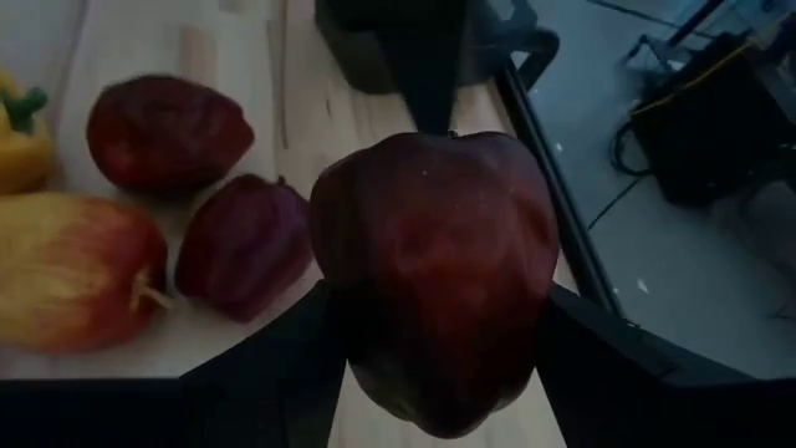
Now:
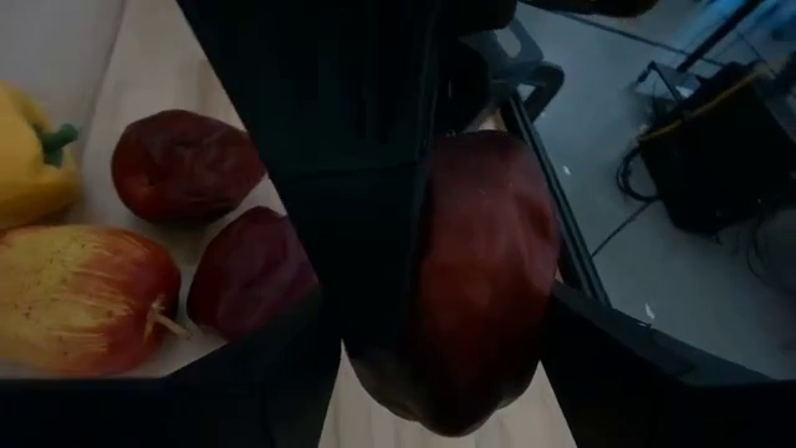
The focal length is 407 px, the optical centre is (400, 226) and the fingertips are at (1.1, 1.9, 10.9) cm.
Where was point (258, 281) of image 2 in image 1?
[249, 251]
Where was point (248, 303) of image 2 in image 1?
[240, 273]
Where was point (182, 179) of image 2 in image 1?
[164, 146]
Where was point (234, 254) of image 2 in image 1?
[223, 223]
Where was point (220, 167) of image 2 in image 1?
[205, 133]
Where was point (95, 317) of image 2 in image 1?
[74, 289]
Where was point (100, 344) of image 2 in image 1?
[81, 316]
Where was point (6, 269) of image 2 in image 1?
out of view
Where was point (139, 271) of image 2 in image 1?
[121, 241]
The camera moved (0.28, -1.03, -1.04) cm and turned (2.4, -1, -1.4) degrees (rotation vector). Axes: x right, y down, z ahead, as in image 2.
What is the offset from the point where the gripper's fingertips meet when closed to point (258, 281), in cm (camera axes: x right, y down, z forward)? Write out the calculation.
Match in image 1: (249, 251)
Lens distortion: small
With the camera's turn undone = (249, 251) rotated by (-2.4, 1, 1.4) degrees = (256, 264)
Parallax in y = 264 - 281 = -17 px
Pixels from centre = 264 - 226 = 38 px
Depth = (focal length * move down - pixels from centre * move ahead) / parallax = (407 * (-1.03) - 38 * (-1.04)) / (-17) = (-419.21 - (-39.52)) / (-17) = -379.69 / (-17) = 22.3 cm
Right of the camera = (x - centre x) * depth / focal length = (258 - 400) * 22.3 / 407 = -7.8 cm
Down from the camera = (y - centre y) * depth / focal length = (281 - 226) * 22.3 / 407 = 3.0 cm
Offset = (right, down, depth) - fingertips = (-7.8, 3.0, 22.3) - (1.1, 1.9, 10.9) = (-8.9, 1.1, 11.4) cm
Between the fingers? no
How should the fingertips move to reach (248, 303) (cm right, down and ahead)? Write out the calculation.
Match in image 1: (240, 273)
Lens distortion: small
With the camera's turn undone = (240, 273) rotated by (-2.4, 1, 1.4) degrees = (246, 286)
Parallax in y = 286 - 303 = -17 px
Pixels from centre = 286 - 226 = 60 px
Depth = (focal length * move down - pixels from centre * move ahead) / parallax = (407 * (-1.03) - 60 * (-1.04)) / (-17) = (-419.21 - (-62.4)) / (-17) = -356.81 / (-17) = 21.0 cm
Right of the camera = (x - centre x) * depth / focal length = (248 - 400) * 21.0 / 407 = -7.8 cm
Down from the camera = (y - centre y) * depth / focal length = (303 - 226) * 21.0 / 407 = 4.0 cm
Offset = (right, down, depth) - fingertips = (-7.8, 4.0, 21.0) - (1.1, 1.9, 10.9) = (-8.9, 2.1, 10.1) cm
Between the fingers? no
